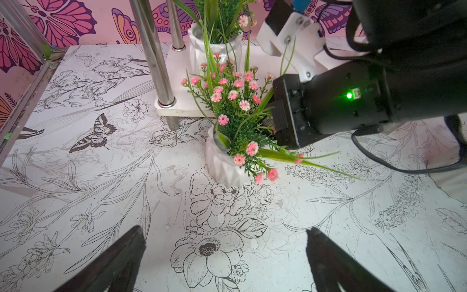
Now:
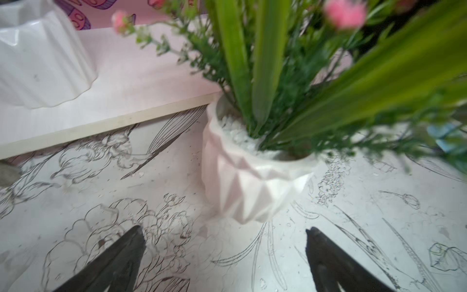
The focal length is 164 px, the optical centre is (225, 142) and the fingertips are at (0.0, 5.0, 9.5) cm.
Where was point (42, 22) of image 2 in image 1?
[235, 51]
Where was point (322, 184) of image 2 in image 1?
[383, 213]
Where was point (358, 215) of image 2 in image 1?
[412, 251]
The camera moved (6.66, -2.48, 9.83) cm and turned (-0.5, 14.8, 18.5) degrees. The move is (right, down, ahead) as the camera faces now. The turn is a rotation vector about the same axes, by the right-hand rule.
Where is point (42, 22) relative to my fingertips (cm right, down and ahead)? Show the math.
Match in image 1: (235, 51)
Lens distortion: small
With the camera's turn undone = (235, 51) rotated by (0.5, -14.8, -18.5) degrees = (161, 54)
Shift in x = 161 - 42 = 119 px
Pixels from centre = 161 - 225 = -64 px
Depth = (focal length * move right - pixels from centre * move ahead) / shift = (164 * 6.66 - (-64) * 9.83) / 119 = (1092.24 - (-629.12)) / 119 = 1721.36 / 119 = 14.5 cm
Right of the camera: about -16.2 cm
Down from the camera: about -10.1 cm
Offset = (right, down, depth) - fingertips = (-16.2, -10.1, 14.5) - (0.0, 5.0, 9.5) = (-16.2, -15.1, 5.0) cm
Between the fingers? no
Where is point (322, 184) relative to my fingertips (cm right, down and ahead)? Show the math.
Match in image 1: (383, 213)
Lens distortion: small, but non-square pixels can throw off triangulation
Estimated depth: about 22.8 cm
Right of the camera: about 13.5 cm
Down from the camera: about 5.4 cm
Offset = (right, down, depth) - fingertips = (13.5, 5.4, 22.8) - (0.0, 5.0, 9.5) = (13.5, 0.4, 13.3) cm
Between the fingers? no
